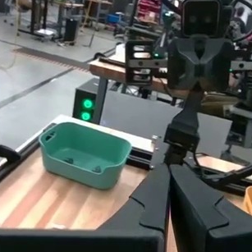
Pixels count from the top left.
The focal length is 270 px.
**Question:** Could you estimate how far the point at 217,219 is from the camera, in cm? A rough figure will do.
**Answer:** 6 cm.

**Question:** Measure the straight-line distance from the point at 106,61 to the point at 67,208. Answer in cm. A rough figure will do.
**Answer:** It's about 146 cm.

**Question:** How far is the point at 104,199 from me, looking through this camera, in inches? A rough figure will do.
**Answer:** 24 in.

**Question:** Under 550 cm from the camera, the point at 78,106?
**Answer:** yes

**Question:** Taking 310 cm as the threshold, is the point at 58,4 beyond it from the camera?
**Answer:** yes

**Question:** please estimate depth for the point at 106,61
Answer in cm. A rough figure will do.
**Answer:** Roughly 187 cm from the viewpoint.

